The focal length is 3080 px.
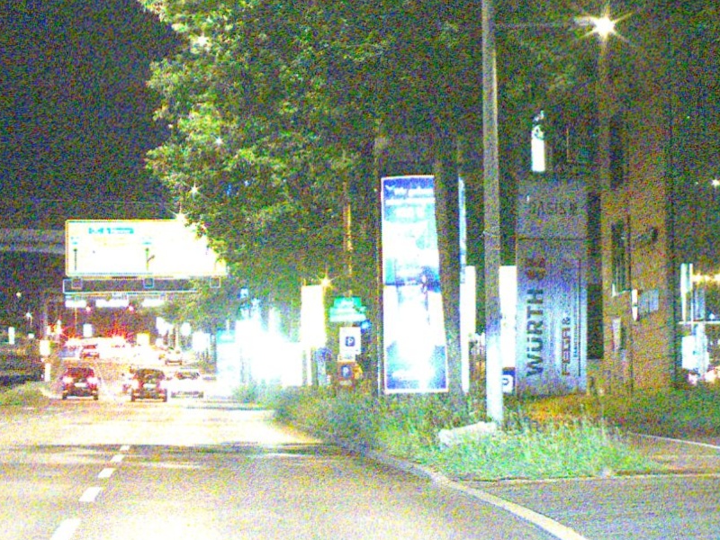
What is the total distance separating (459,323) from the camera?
4898 cm

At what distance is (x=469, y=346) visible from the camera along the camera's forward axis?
161ft

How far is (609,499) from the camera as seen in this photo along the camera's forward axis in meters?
24.5

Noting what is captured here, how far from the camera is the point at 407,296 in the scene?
5813 cm

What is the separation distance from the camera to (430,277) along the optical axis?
161 feet

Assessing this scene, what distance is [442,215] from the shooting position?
4908cm

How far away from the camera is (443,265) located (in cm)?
4899
